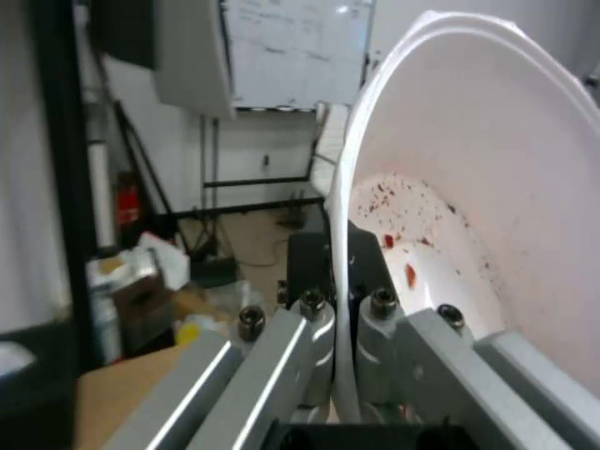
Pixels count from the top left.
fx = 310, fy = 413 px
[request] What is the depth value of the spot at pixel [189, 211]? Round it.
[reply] about 115 inches
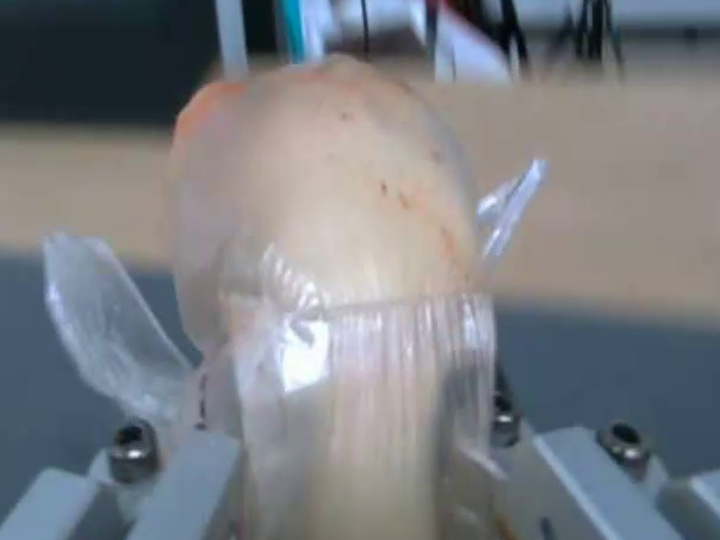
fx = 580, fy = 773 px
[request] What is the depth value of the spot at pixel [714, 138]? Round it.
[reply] about 18 inches
